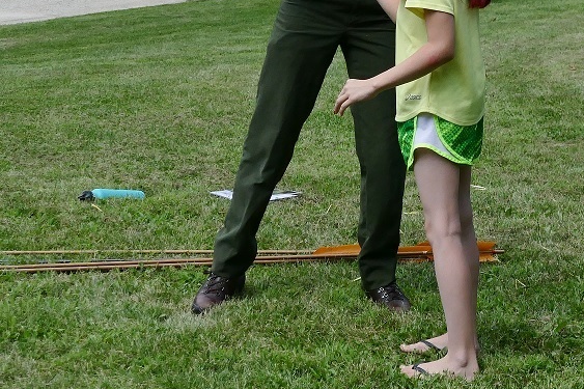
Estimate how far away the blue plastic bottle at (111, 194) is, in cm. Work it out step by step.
Edge pixels: (79, 195), (144, 193)
True size ≈ 31.9 cm
Size in pixels = √((144 − 79)² + (195 − 193)²) = 65 px
Focal length ≈ 1090 px
Distance = focal length × true size ÷ size in pixels = 1090 × 31.9 ÷ 65 = 534.9 cm
